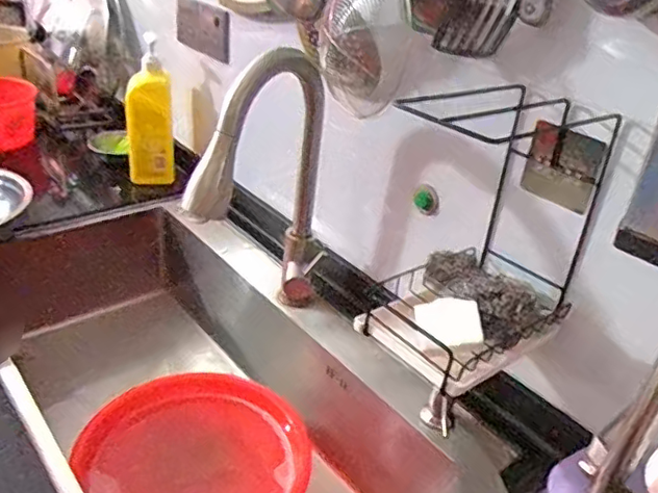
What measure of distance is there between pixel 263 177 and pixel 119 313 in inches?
15.50

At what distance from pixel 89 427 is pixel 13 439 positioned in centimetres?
23.8

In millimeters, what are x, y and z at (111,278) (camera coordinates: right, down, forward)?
(-411, 60, 1148)

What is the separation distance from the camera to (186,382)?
92.3 cm

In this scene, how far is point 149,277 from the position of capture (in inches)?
46.86

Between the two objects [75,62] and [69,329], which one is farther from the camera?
[75,62]

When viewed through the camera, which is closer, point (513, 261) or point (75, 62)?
point (513, 261)

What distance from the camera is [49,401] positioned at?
3.779ft

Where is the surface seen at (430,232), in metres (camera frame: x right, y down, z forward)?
(0.134, -0.018, 0.797)

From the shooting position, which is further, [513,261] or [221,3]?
[221,3]

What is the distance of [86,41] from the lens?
1.331 meters

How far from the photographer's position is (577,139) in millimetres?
608

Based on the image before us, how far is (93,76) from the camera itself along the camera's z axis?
1.400 metres

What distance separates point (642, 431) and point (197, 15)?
1.009 metres

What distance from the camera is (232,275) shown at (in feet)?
6.889

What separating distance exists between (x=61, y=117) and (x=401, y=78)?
1.000 meters

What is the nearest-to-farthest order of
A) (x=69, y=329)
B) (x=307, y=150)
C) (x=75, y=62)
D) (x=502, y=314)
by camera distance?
1. (x=502, y=314)
2. (x=307, y=150)
3. (x=69, y=329)
4. (x=75, y=62)

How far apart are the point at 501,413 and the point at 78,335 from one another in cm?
80.8

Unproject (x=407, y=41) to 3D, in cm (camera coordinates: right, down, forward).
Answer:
(9.5, -25.0, 73.6)

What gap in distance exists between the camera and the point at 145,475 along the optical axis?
0.813 metres

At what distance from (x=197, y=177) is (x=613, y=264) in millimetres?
453

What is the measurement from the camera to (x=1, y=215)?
3.320 feet

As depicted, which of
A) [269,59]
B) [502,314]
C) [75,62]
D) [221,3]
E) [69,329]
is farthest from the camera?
[75,62]
